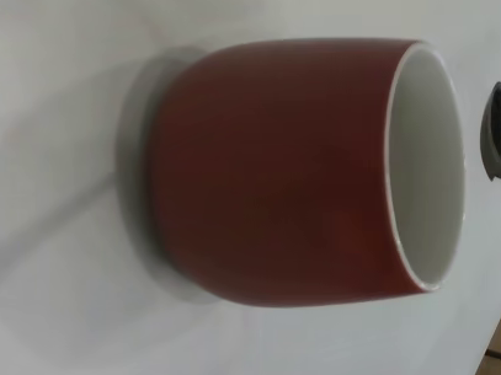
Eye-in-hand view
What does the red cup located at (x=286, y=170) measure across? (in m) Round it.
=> Approximately 0.11 meters.
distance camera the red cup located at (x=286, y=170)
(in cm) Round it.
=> It's roughly 22 centimeters from the lens.
